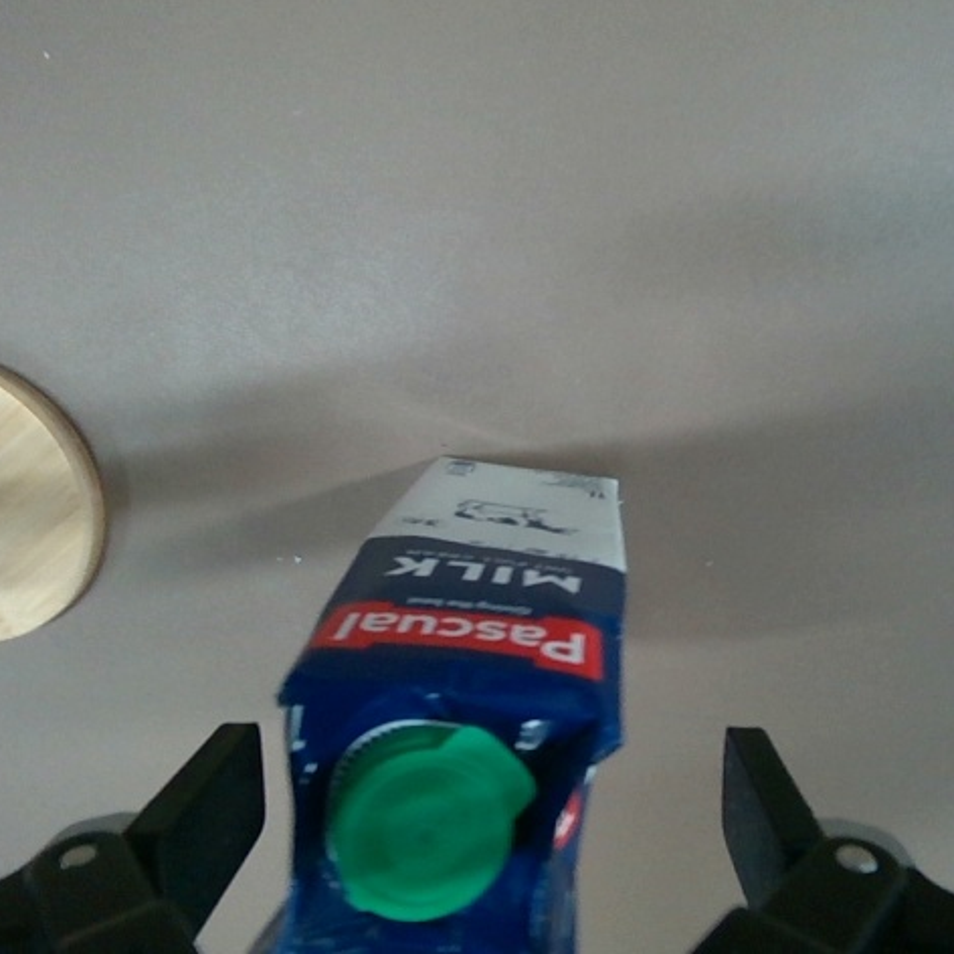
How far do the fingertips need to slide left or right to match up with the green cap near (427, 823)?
0.9cm to the left
